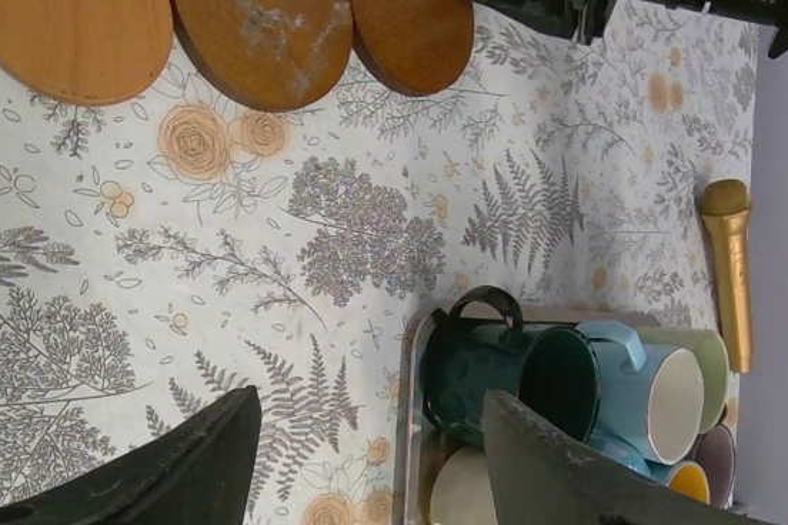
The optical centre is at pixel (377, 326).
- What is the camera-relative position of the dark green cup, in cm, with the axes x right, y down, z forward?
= (6.4, 2.7, 39.1)
